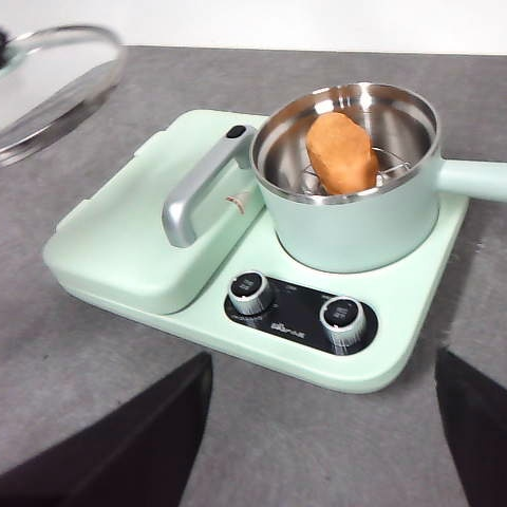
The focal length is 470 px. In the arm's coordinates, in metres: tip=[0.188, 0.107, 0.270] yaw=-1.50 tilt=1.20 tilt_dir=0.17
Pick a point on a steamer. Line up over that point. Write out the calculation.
Steamer: pixel (350, 195)
Where the gripper would land: below the image
Gap right in the image ≈ -0.005 m
Gap up in the image ≈ 0.205 m
Image right, in the arm's axes = (cos(yaw), sin(yaw)) = (cos(-1.50), sin(-1.50)) = (0.071, -0.997)
Image up, in the arm's axes = (-sin(yaw), cos(yaw)) = (0.997, 0.071)
Move = gap right · image right + gap up · image up = -0.005 · (0.071, -0.997) + 0.205 · (0.997, 0.071) = (0.204, 0.020) m
Target = tip + move = (0.188, 0.107) + (0.204, 0.020) = (0.392, 0.127) m
Length of the move = √(0.204² + 0.020²) = 0.205 m
Already lined up (within 0.02 m)? 0.205 ≥ 0.02, so no
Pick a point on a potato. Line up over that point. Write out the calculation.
Potato: pixel (339, 152)
Where the gripper would land: below the image
Gap right in the image ≈ -0.010 m
Gap up in the image ≈ 0.266 m
Image right, in the arm's axes = (cos(yaw), sin(yaw)) = (cos(-1.50), sin(-1.50)) = (0.071, -0.997)
Image up, in the arm's axes = (-sin(yaw), cos(yaw)) = (0.997, 0.071)
Move = gap right · image right + gap up · image up = -0.010 · (0.071, -0.997) + 0.266 · (0.997, 0.071) = (0.264, 0.029) m
Target = tip + move = (0.188, 0.107) + (0.264, 0.029) = (0.452, 0.136) m
Length of the move = √(0.264² + 0.029²) = 0.266 m
Already lined up (within 0.02 m)? 0.266 ≥ 0.02, so no
